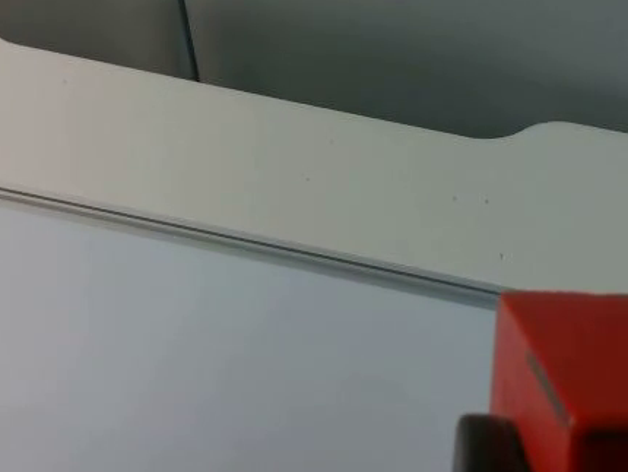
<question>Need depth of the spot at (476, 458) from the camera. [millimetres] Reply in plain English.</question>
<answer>Relative to the camera, the spot at (476, 458) sits at a depth of 101 mm.</answer>
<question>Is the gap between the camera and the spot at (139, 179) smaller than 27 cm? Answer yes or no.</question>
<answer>no</answer>
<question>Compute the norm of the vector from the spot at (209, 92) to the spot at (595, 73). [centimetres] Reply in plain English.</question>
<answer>The distance of the spot at (209, 92) from the spot at (595, 73) is about 25.7 cm.</answer>
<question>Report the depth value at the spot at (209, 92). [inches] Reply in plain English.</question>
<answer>The range from the camera to the spot at (209, 92) is 23.8 in.</answer>
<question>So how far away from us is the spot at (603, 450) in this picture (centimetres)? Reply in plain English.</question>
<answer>Measured from the camera, the spot at (603, 450) is 7.9 cm away.</answer>
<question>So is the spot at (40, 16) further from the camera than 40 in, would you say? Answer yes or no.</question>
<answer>no</answer>
